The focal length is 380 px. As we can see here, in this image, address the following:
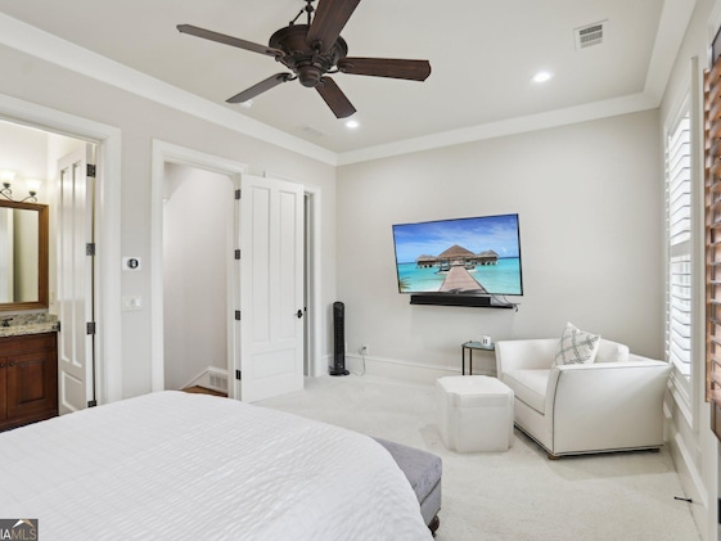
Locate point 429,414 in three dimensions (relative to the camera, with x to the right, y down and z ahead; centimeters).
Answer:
(66, 135, 359)

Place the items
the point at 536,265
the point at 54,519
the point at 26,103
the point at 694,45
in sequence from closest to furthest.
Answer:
the point at 54,519
the point at 694,45
the point at 26,103
the point at 536,265

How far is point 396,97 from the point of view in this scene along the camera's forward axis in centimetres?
350

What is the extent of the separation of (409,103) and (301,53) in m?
1.77

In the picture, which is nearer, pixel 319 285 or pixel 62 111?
pixel 62 111

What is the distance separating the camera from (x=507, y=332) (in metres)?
4.07

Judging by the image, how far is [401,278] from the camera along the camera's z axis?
457cm

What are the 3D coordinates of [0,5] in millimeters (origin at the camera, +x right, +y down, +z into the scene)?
(-2134, -1572, 2331)

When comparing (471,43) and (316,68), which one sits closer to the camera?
(316,68)

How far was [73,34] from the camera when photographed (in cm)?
261

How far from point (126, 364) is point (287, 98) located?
2627 mm

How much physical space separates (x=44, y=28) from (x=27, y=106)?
52 centimetres

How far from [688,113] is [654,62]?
28.9 inches

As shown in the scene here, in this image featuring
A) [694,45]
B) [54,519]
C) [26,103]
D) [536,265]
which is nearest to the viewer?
[54,519]

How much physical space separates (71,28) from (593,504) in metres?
4.35

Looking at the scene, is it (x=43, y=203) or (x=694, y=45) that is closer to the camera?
(x=694, y=45)

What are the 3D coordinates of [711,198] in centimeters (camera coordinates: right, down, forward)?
(104, -21, 112)

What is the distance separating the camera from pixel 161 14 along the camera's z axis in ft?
7.95

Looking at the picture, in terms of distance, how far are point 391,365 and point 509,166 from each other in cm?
271

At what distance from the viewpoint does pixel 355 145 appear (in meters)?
4.91

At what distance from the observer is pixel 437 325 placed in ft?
14.8

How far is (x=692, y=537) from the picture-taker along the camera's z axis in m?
1.87

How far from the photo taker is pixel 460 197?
440 cm
